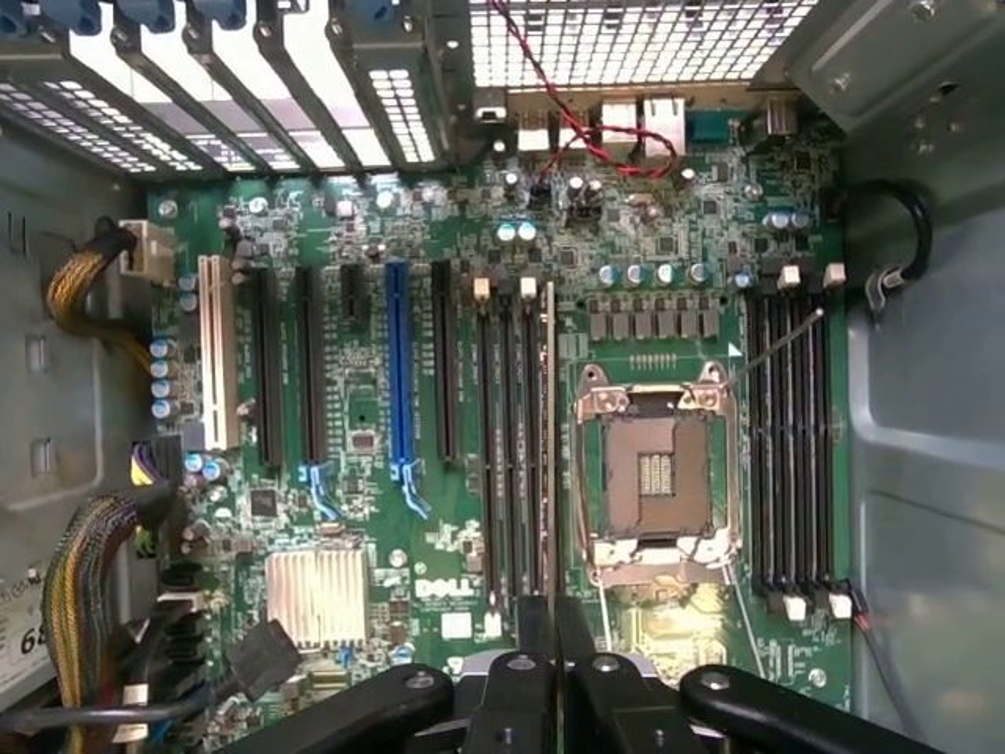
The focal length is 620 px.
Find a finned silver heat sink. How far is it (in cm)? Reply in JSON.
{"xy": [314, 597], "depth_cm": 28.1}
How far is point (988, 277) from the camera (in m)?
0.21
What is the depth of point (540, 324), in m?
0.28
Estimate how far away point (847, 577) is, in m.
0.29
